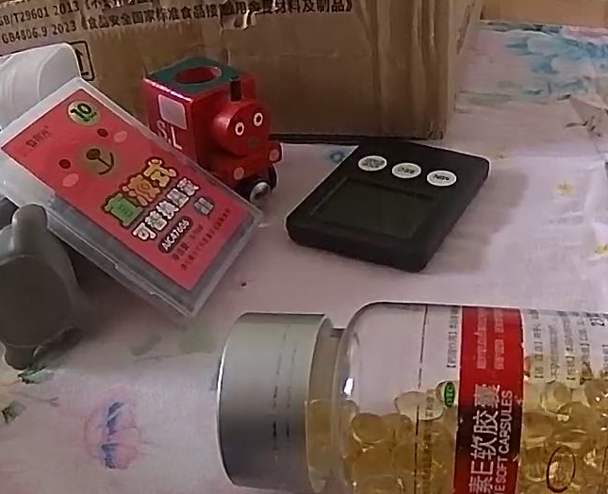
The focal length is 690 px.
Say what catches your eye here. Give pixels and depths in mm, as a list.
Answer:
- red toy train (210, 125): 245 mm
- black timer (388, 202): 244 mm
- open cardboard box (248, 3): 266 mm
- red card case (125, 202): 219 mm

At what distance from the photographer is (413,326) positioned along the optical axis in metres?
0.139

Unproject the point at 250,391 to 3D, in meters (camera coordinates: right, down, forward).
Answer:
(-0.011, 0.028, 0.138)

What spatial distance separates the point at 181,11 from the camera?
273 mm

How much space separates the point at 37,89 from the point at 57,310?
0.307ft

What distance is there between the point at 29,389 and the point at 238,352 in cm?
9.4

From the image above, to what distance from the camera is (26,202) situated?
0.205 m

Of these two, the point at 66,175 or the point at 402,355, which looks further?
the point at 66,175

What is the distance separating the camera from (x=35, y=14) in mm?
287

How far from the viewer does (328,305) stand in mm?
215

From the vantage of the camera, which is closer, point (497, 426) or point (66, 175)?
point (497, 426)

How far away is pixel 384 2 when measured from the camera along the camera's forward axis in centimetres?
25.3

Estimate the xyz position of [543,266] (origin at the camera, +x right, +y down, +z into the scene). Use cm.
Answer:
(7.6, 0.5, 21.7)

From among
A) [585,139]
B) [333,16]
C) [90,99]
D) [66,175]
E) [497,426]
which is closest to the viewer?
[497,426]

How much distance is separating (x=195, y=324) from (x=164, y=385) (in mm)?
25

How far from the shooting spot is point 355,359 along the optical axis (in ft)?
0.452

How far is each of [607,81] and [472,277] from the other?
178mm

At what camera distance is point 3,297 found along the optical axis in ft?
0.647
